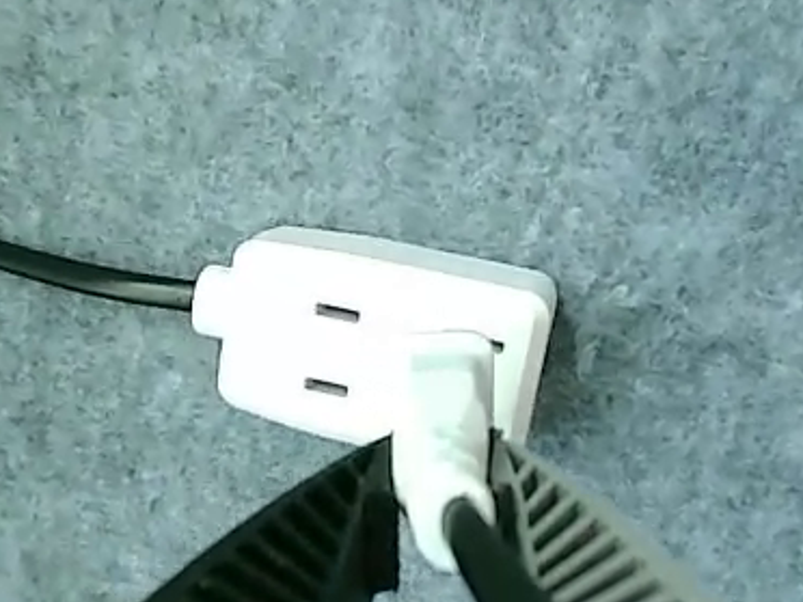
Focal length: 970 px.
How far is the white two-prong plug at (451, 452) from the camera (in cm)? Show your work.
Actual span: about 1.2 cm
Edges: (394, 453), (489, 452)
Apparent span = sqrt((489 - 394)^2 + (453 - 452)^2) = 95 px
Depth = focal length * actual span / apparent span = 970 * 1.2 / 95 = 12.3 cm
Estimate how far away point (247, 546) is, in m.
0.10
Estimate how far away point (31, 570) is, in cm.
18.9
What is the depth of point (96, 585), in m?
0.19
